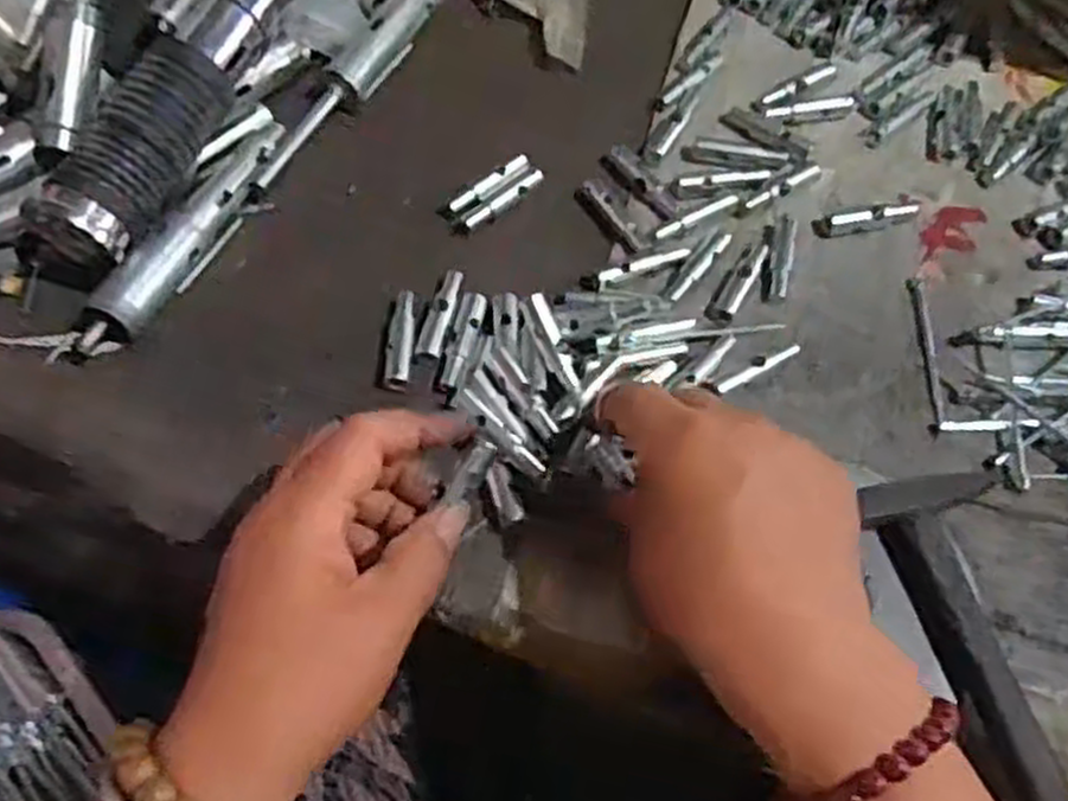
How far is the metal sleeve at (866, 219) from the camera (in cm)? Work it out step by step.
Endpoints: (812, 229), (921, 208)
Physical size: about 5.8 cm
Apparent size = sqrt((921 - 812)^2 + (229 - 208)^2) = 111 px
Focal length: about 940 px
Distance = focal length * physical size / apparent size = 940 * 5.8 / 111 = 49.1 cm
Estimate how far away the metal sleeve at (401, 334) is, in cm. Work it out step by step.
Endpoints: (404, 290), (394, 390)
Physical size: about 4.6 cm
Apparent size = sqrt((404 - 394)^2 + (390 - 290)^2) = 100 px
Distance = focal length * physical size / apparent size = 940 * 4.6 / 100 = 43.2 cm
